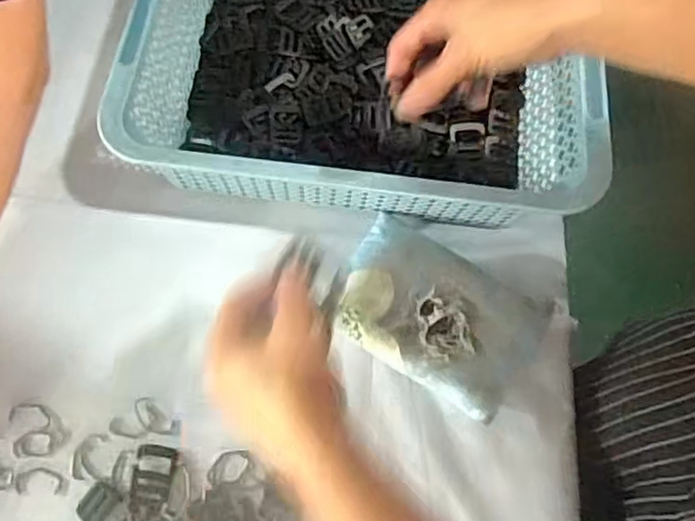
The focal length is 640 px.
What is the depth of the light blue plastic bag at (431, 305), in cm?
54.1
